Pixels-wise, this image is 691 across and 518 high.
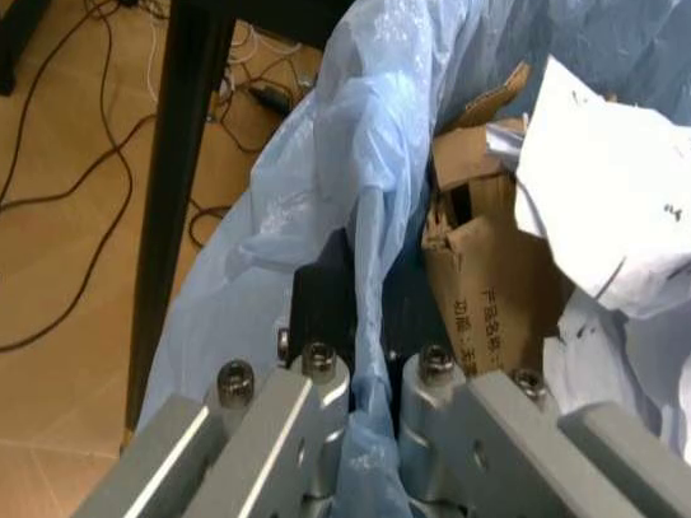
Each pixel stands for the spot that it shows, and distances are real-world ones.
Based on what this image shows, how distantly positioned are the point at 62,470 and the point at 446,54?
864 millimetres

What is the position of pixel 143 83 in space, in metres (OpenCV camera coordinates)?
(-0.616, -0.401, 1.212)

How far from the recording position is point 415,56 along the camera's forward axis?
127 mm

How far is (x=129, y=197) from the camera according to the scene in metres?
1.019

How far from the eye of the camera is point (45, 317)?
0.818m

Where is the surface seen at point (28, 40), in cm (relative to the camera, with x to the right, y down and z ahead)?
(-90.8, -47.1, 111.6)

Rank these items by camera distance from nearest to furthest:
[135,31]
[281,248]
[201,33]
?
[281,248], [201,33], [135,31]

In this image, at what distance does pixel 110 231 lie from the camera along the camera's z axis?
0.959m

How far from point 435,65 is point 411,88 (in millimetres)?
19

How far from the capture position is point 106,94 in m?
1.140

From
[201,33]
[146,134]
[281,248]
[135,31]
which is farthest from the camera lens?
[135,31]

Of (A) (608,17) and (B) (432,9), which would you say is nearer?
(B) (432,9)

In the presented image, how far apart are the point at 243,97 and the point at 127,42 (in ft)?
1.260

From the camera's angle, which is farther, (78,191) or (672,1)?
(78,191)

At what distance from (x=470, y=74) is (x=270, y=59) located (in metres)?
1.454

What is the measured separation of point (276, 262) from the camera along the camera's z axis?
0.433 ft

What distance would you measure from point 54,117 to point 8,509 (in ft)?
2.433

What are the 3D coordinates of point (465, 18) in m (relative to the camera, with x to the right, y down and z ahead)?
(0.041, -0.062, 0.144)

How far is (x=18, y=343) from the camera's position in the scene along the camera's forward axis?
780mm

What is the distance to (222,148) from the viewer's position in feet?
3.973

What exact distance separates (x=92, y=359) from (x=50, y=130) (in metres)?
0.519

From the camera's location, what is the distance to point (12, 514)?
662 millimetres
